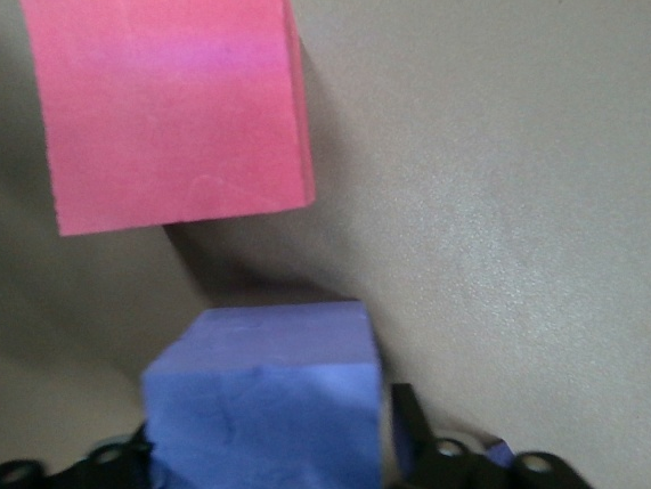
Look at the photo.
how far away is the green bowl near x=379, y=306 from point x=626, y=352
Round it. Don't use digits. Not in this picture
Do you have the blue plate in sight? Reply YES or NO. NO
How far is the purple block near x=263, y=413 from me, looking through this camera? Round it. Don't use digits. Eleven centimetres
